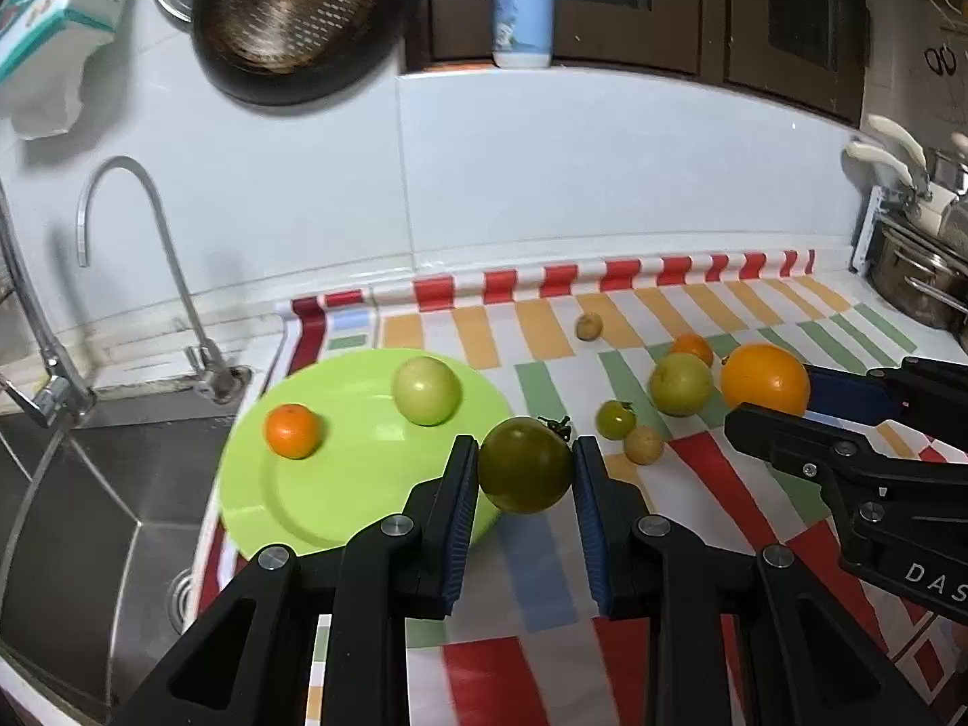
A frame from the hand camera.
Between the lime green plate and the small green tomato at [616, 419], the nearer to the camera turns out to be the lime green plate.
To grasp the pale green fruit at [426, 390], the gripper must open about five centimetres.
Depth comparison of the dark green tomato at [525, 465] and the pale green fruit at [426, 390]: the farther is the pale green fruit.
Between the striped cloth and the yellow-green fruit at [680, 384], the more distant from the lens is the yellow-green fruit.
